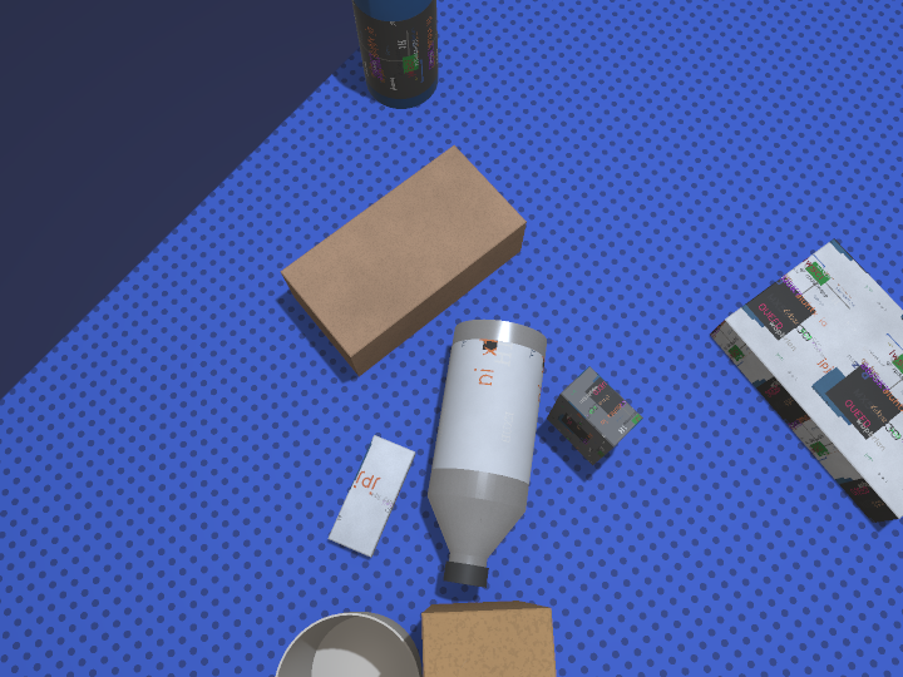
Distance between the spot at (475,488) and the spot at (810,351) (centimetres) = 27.3
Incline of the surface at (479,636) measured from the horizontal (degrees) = 0
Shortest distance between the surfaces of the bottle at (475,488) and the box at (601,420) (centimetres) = 0.9
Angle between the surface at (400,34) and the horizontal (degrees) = 90
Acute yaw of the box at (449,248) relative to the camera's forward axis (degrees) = 51
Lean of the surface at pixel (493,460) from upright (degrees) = 79
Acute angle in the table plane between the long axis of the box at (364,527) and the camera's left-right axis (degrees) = 68
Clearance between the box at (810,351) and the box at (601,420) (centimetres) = 11.3
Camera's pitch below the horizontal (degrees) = 73
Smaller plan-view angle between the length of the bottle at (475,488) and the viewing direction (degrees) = 9
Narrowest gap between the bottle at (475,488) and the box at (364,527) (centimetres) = 2.1
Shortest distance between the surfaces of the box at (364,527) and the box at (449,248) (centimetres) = 5.0
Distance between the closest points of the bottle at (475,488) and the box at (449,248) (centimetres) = 2.6
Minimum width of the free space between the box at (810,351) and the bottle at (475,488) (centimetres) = 13.5
